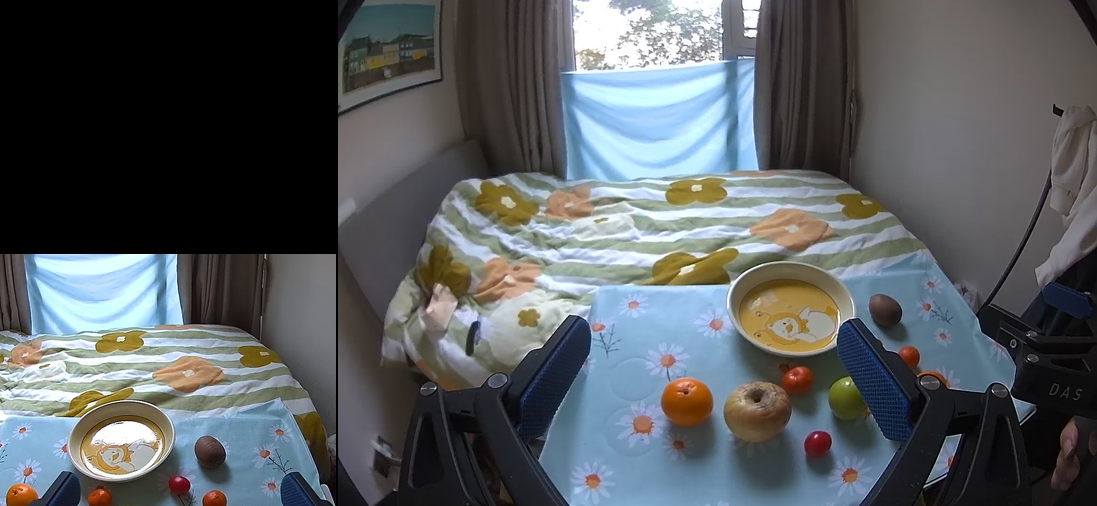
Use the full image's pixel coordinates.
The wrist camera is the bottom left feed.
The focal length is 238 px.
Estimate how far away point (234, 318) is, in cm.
152.0
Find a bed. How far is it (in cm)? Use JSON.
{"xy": [101, 375], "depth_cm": 98.4}
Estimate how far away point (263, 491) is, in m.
0.360
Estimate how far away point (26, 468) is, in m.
0.383
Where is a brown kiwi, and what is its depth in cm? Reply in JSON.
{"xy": [210, 451], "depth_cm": 39.1}
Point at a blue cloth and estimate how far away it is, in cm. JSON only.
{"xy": [101, 285], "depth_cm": 141.9}
